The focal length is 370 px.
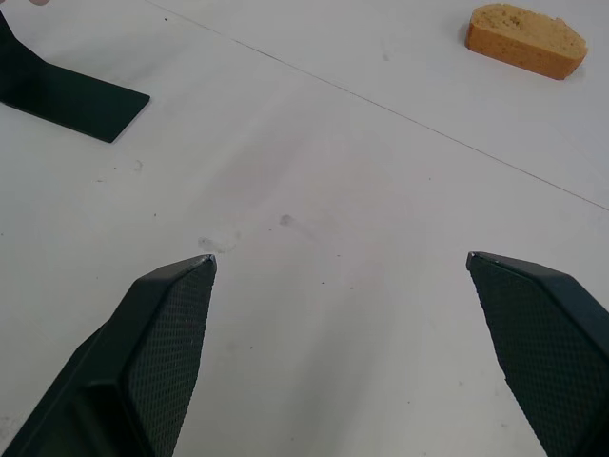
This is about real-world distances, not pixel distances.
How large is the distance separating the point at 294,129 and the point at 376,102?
3.36 inches

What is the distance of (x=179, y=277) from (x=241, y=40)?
35.0cm

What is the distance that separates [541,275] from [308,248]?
17.9 cm

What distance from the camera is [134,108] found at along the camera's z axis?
0.978 feet

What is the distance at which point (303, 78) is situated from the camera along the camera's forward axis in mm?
346

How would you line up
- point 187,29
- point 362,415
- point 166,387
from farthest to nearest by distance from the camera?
point 187,29 → point 362,415 → point 166,387

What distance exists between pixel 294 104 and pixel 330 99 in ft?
0.11

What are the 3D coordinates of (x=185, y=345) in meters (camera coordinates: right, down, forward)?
(-0.025, 0.025, 0.079)

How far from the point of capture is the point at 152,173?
0.27 m

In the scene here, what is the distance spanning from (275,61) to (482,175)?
21.3 centimetres

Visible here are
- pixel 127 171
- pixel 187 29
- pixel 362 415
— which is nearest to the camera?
pixel 362 415

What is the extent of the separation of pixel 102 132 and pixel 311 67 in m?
0.19

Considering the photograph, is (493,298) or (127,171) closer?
(493,298)

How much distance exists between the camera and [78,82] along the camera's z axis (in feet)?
0.99

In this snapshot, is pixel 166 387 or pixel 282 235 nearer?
pixel 166 387

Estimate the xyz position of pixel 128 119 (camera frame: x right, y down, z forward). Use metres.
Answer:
(-0.135, -0.083, 0.292)

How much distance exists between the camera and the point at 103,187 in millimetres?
259

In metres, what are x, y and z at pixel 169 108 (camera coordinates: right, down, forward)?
(-0.108, -0.097, 0.307)

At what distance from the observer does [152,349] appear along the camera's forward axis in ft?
0.21

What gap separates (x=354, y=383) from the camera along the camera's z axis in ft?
0.66

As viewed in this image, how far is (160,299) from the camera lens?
0.07m

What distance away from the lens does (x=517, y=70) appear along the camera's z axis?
0.40 m

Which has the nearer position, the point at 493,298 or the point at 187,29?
the point at 493,298
